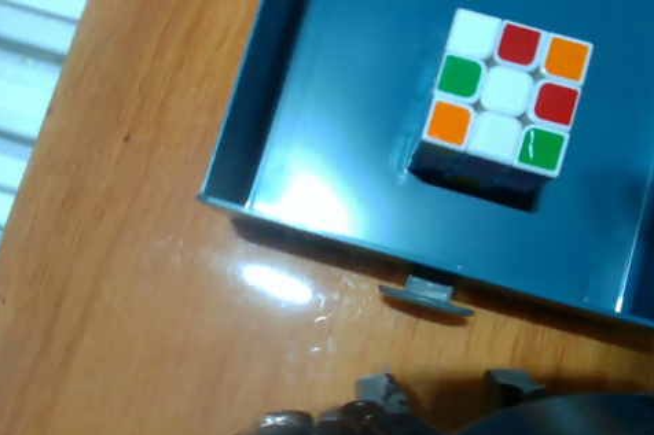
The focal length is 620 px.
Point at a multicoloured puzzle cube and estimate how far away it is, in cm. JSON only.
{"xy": [510, 81], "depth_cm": 24.2}
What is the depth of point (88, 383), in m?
0.287
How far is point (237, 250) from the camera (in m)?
0.295
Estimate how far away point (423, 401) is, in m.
0.285
